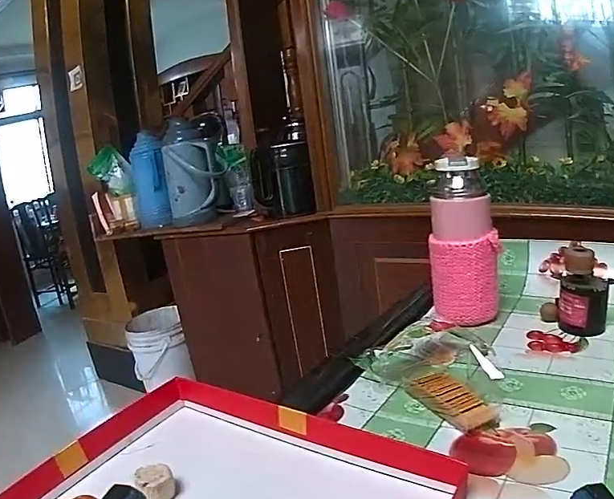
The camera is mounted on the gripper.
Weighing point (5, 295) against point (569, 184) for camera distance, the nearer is point (569, 184).
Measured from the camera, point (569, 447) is 0.3 meters away.
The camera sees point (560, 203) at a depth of 1.2 meters.
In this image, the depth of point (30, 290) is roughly 3.3 meters.
